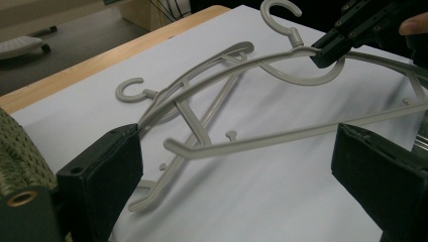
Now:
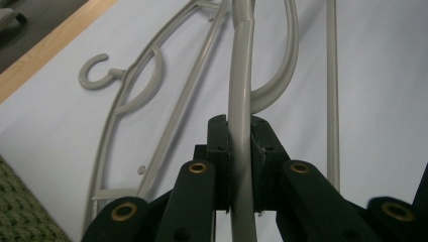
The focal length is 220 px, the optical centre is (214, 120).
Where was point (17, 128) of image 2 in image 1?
[51, 120]
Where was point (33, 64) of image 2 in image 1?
[74, 76]
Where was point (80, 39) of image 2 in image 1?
[121, 65]
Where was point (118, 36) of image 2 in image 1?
[154, 68]
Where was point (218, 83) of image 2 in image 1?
[232, 114]
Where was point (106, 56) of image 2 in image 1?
[142, 80]
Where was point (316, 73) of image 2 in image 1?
[310, 119]
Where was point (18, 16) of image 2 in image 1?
[44, 46]
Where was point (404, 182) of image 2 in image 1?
hidden
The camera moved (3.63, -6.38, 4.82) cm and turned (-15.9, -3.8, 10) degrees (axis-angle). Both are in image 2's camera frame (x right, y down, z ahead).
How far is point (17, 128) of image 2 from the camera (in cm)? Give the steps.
In image 1: (51, 120)
Lens distortion: small
With the camera's turn undone = (51, 120) rotated by (15.9, 3.8, -10) degrees = (67, 86)
Parallax in x = 67 - 17 = 50 px
Pixels from centre = 67 - 214 = -147 px
Depth = (focal length × move right - pixels from centre × move ahead) / parallax = (220 × 3.63 - (-147) × 4.82) / 50 = (798.6 - (-708.54)) / 50 = 1507.14 / 50 = 30.1 cm
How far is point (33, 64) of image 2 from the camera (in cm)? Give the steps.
In image 1: (74, 76)
Lens distortion: small
With the camera's turn undone = (74, 76) rotated by (15.9, 3.8, -10) degrees = (72, 37)
Parallax in x = 72 - 33 = 39 px
Pixels from centre = 72 - 214 = -142 px
Depth = (focal length × move right - pixels from centre × move ahead) / parallax = (220 × 3.63 - (-142) × 4.82) / 39 = (798.6 - (-684.44)) / 39 = 1483.04 / 39 = 38.0 cm
